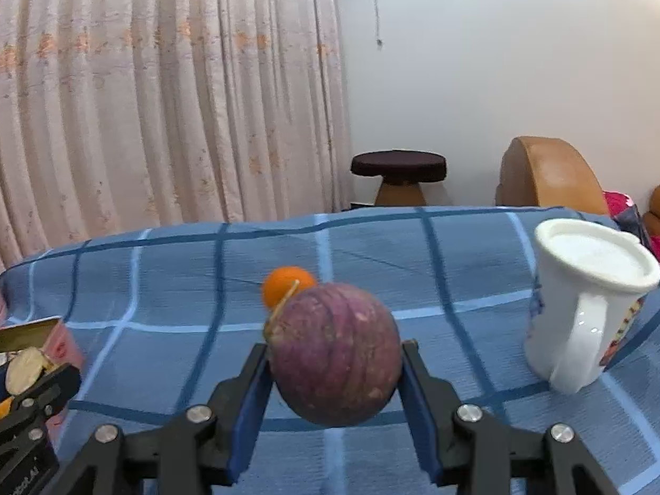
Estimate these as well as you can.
<question>Is the round purple fruit at (337,358) more than 22 millimetres wide, edge to edge?</question>
<answer>Yes.</answer>
<question>the depth at the white mug at (585,311)? A rough figure will do.</question>
<answer>136 millimetres.</answer>
